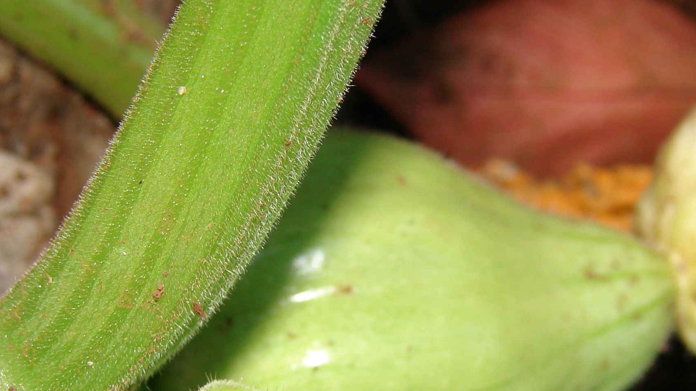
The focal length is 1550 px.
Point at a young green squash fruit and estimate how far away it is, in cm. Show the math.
Position in the image: (436, 324)
Edge pixels: (233, 291), (647, 360)
Apparent size = sqrt((647 - 233)^2 + (360 - 291)^2) = 420 px
Actual size ≈ 5.2 cm
Distance = focal length * actual size / apparent size = 1550 * 5.2 / 420 = 19.2 cm
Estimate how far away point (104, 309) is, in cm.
16.6
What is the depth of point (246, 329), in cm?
18.7
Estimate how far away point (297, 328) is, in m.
0.187
